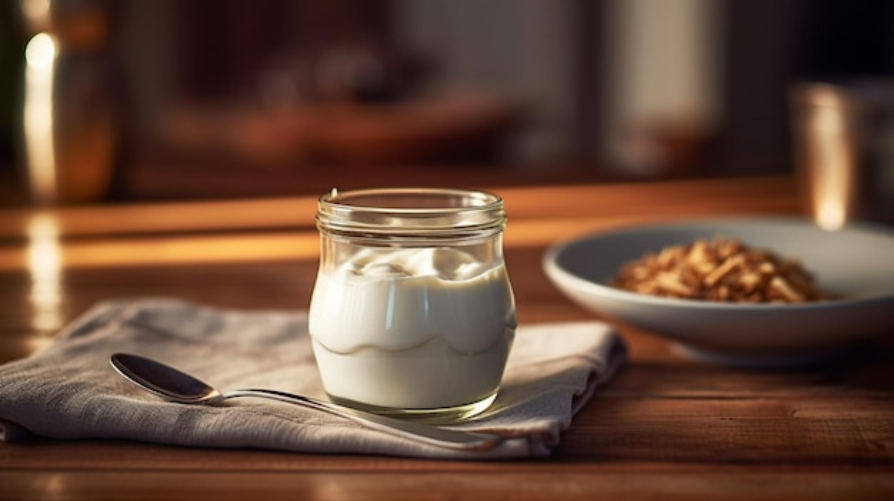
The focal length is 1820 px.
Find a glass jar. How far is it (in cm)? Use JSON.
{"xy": [412, 300], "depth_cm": 65.0}
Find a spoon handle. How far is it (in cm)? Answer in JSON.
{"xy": [384, 421], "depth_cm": 64.3}
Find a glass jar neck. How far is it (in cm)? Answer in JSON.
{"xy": [410, 216], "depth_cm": 65.4}
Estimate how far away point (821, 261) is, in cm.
87.8
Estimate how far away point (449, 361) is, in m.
0.654
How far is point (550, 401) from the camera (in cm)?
67.3
